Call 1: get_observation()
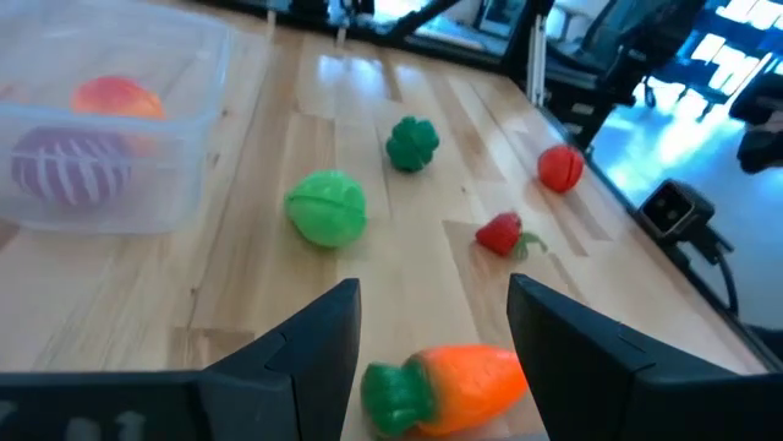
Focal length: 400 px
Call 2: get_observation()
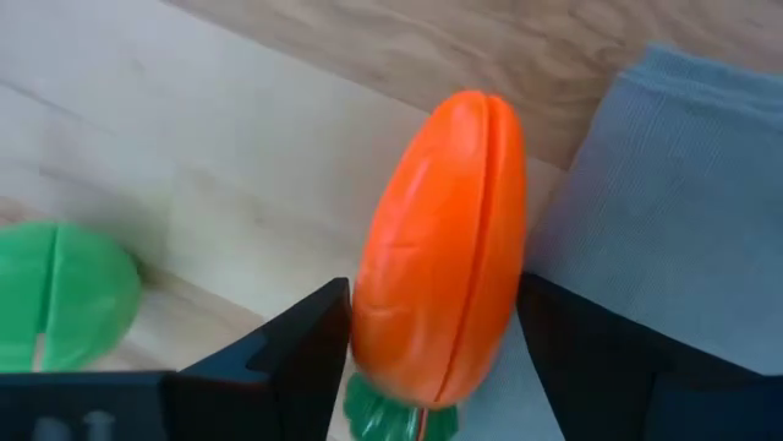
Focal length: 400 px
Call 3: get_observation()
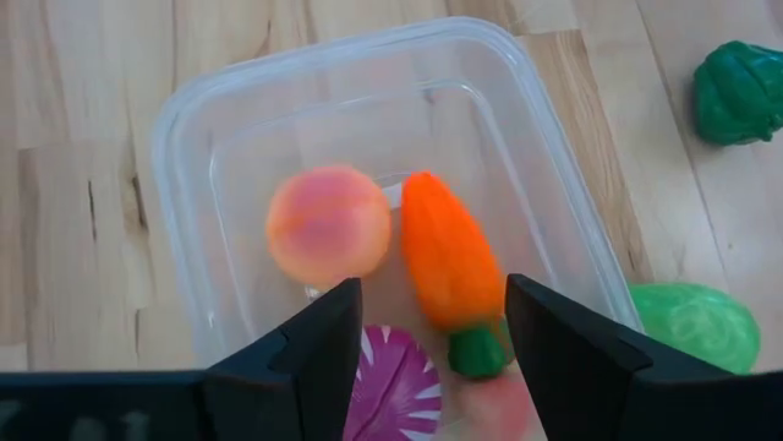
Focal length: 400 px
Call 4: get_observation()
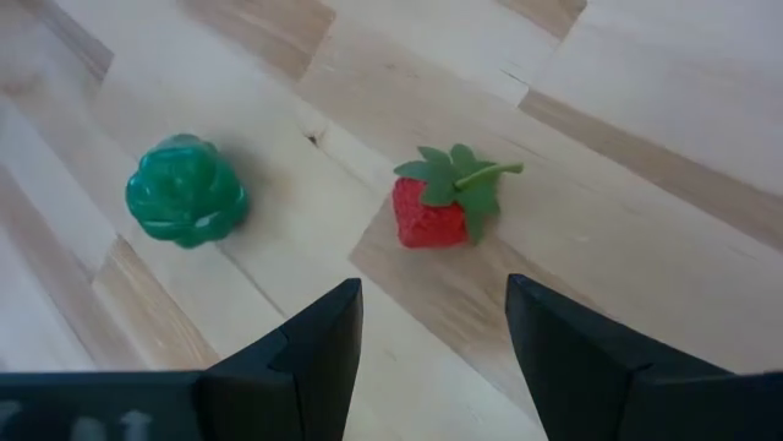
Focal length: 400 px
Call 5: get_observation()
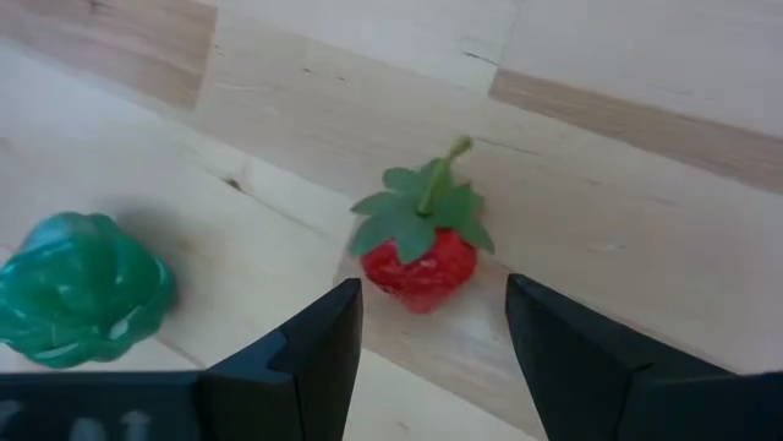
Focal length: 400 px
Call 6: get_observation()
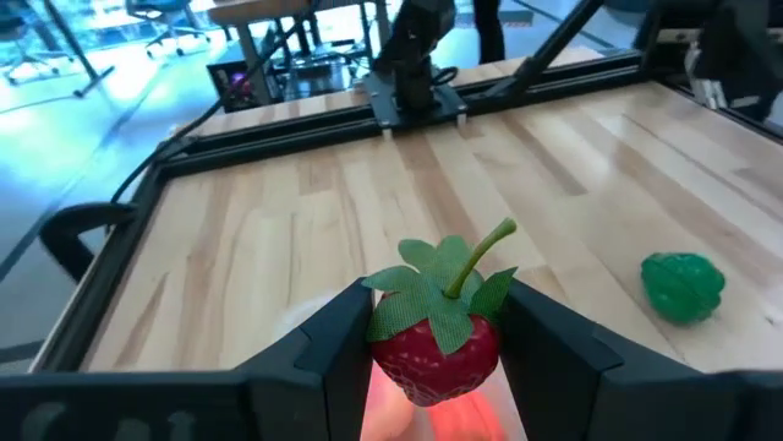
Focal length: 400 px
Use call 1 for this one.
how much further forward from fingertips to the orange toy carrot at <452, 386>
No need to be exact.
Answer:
about 46 mm
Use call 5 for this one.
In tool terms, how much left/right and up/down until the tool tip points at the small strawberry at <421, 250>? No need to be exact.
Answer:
3 mm left, 14 mm up
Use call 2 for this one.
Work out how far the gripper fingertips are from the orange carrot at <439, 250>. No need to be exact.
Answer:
about 33 mm
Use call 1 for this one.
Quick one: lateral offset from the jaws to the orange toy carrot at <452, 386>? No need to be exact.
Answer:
16 mm right
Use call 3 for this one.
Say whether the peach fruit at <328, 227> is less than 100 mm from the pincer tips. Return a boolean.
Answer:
true
